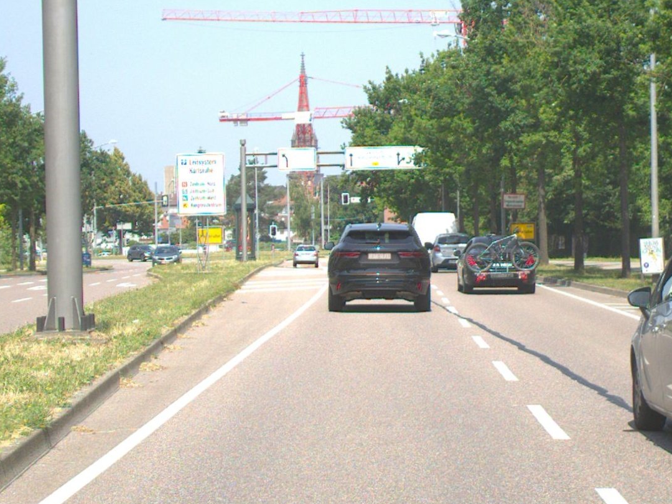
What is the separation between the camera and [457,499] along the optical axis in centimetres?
1227

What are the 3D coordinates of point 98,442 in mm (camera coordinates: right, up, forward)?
(-1689, -1347, 15169)

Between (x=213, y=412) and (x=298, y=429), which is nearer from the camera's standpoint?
(x=298, y=429)

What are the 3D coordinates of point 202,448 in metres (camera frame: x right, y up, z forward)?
(-0.93, -1.36, 14.84)

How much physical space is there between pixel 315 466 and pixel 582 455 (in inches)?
76.8

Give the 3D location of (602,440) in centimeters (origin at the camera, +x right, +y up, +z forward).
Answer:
(195, -137, 1563)

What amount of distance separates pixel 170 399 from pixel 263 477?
583 cm

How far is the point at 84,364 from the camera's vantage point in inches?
803

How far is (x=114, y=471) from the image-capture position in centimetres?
1341

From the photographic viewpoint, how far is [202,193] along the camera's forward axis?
70.6 m

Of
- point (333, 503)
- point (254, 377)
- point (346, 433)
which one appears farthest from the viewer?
point (254, 377)

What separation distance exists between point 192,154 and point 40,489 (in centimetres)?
5796

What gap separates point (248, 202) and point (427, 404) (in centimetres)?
5191

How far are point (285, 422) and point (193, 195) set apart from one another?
176ft

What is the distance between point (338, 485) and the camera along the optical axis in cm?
1289

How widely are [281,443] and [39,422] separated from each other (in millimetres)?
1809

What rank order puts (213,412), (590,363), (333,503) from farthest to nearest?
(590,363) > (213,412) > (333,503)

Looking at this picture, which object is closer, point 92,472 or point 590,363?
point 92,472

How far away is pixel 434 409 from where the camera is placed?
59.6 ft

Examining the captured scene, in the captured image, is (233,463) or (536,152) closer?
(233,463)

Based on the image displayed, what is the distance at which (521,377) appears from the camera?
2192 cm

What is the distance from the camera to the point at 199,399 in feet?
62.3

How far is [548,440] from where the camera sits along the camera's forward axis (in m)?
15.6
